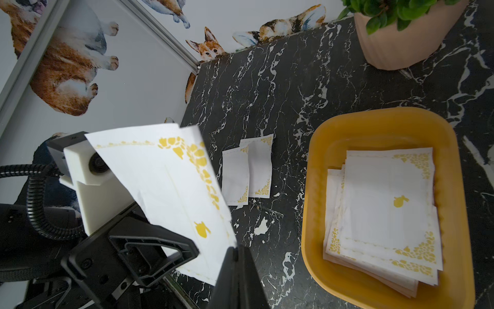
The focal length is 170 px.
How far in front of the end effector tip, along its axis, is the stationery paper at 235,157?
About 353 millimeters along the axis.
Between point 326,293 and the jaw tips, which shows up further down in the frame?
In the frame, point 326,293 appears further down.
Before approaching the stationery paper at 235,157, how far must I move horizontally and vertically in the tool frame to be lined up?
It's 14 millimeters left and 121 millimeters down in the gripper's frame.
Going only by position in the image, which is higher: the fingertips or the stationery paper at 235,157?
The stationery paper at 235,157 is higher in the image.
